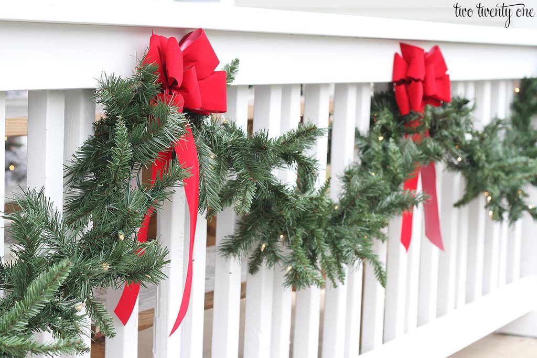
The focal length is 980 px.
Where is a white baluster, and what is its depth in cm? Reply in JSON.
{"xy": [449, 232], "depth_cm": 276.2}
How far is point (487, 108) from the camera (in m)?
2.832
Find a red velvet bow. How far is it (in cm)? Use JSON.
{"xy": [195, 97], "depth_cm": 192.3}
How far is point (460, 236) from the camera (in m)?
2.830
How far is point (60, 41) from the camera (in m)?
1.819
